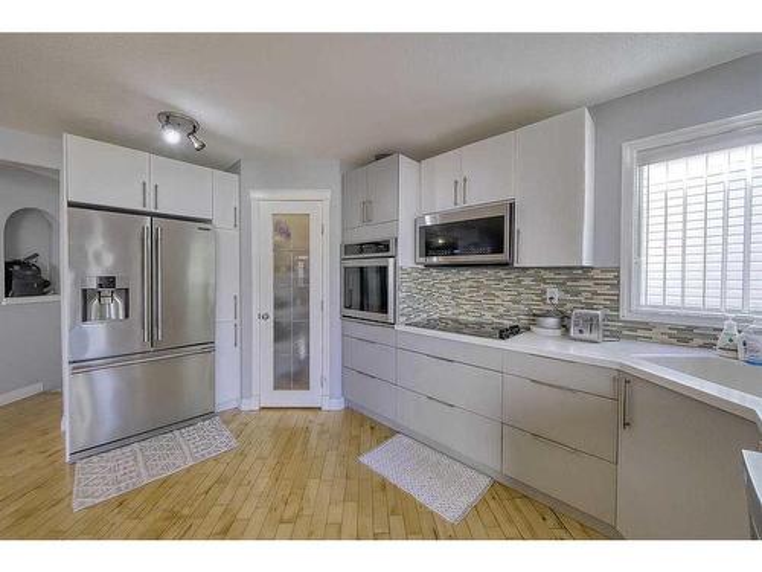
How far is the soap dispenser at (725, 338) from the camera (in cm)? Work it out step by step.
Edge pixels: (728, 317), (726, 357)
True size ~ 19.1 cm
Apparent size = sqrt((728 - 726)**2 + (357 - 317)**2) = 40 px
Focal length ~ 330 px
Depth = focal length * true size / apparent size = 330 * 19.1 / 40 = 157.6 cm
